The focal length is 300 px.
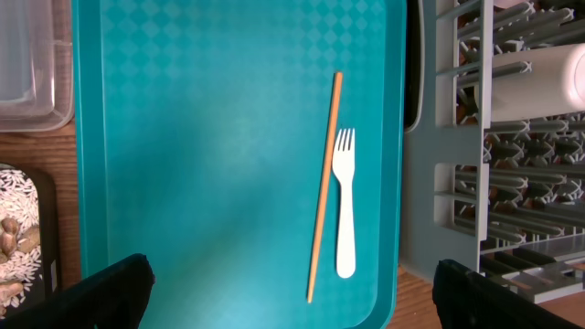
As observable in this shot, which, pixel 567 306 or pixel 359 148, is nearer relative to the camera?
pixel 359 148

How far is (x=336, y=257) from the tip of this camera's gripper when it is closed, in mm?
240

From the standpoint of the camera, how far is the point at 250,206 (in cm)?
29.0

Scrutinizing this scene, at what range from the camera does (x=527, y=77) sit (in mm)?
270

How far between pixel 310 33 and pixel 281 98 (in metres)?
0.07

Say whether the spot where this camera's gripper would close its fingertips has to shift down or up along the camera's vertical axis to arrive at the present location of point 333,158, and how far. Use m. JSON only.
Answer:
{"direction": "up", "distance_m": 0.041}

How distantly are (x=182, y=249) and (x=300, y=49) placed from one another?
0.22 meters

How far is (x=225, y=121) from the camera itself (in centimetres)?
27.7

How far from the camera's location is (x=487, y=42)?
0.774 ft

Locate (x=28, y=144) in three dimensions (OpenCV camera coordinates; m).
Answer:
(-0.213, -0.017, 0.236)

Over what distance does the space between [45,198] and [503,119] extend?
0.42 m

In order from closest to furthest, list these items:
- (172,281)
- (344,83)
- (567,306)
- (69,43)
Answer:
(69,43), (172,281), (344,83), (567,306)

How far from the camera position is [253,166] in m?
0.29

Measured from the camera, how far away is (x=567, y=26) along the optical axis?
12.46 inches

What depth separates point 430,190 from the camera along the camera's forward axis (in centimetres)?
29.6

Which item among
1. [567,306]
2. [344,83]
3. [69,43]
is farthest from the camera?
[567,306]

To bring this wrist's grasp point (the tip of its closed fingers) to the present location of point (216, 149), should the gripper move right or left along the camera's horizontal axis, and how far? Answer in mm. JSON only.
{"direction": "left", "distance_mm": 71}

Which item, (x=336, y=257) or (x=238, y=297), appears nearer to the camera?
(x=238, y=297)

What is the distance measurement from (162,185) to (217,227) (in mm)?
62

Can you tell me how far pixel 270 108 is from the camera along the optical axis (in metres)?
0.29

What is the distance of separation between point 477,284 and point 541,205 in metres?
0.42

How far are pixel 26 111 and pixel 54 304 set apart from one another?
0.791 feet

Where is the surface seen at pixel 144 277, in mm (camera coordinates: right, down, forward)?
(-46, 35, 92)

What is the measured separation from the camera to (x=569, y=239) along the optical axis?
16.11 inches

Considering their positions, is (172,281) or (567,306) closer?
(172,281)

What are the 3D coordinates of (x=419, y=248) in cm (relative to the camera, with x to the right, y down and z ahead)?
(13.3, 8.8, 31.4)

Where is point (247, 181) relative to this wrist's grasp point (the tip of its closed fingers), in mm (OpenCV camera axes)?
(-43, -18, 192)
